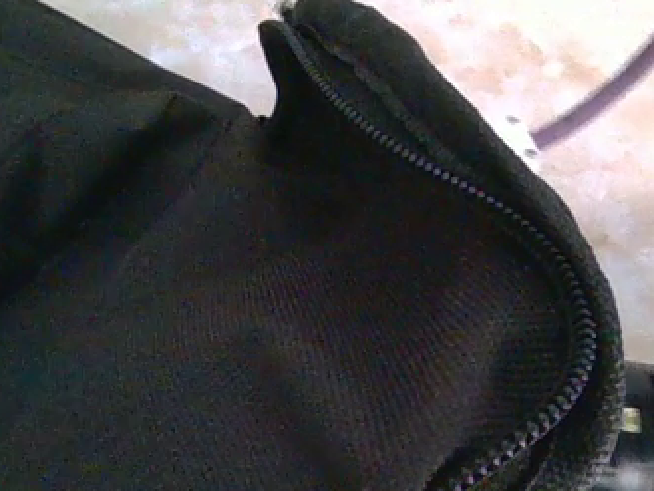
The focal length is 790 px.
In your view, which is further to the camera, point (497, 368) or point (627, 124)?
point (627, 124)

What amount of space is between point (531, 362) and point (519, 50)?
0.47 metres

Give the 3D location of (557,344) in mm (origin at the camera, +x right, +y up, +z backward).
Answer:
(30, -13, -98)

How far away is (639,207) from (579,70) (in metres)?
0.11

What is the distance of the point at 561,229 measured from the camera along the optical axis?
100 millimetres

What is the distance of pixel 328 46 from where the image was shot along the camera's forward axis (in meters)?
0.14

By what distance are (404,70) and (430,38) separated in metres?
0.41

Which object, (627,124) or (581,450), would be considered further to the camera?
(627,124)

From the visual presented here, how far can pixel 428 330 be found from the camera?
0.11 metres

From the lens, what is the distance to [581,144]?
19.98 inches

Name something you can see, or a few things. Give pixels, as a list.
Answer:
- black fabric (68,295)

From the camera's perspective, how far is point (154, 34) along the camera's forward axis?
48.0 cm

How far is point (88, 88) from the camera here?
340 mm

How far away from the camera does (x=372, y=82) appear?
13.3 centimetres

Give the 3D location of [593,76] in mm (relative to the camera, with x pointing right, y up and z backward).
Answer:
(185, 118, -536)

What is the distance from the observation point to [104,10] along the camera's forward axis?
18.94 inches

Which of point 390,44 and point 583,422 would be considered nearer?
point 583,422

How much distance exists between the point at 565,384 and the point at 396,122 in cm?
5.2
